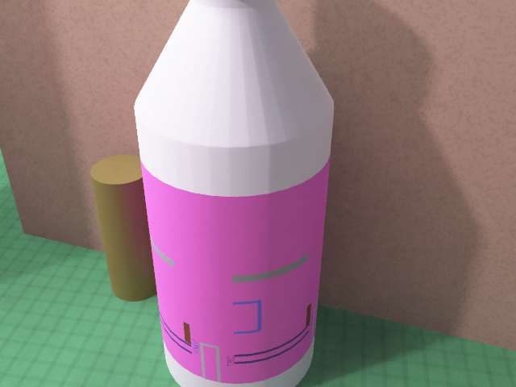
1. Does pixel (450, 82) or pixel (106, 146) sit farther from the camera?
pixel (106, 146)
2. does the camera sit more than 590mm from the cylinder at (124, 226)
No
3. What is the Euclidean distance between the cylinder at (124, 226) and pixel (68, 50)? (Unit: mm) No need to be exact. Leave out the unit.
84
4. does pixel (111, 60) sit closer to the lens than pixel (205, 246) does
No
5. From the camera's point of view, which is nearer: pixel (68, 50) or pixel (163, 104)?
pixel (163, 104)
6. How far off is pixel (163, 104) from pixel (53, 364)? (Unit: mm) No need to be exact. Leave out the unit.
144
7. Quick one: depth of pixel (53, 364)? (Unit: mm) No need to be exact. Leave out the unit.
250
